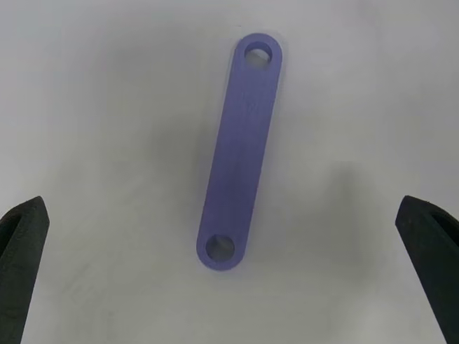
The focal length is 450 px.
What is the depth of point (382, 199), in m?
0.167
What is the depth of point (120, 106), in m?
0.173
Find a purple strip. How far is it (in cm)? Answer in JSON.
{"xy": [250, 94], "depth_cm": 16.4}
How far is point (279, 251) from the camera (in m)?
0.168
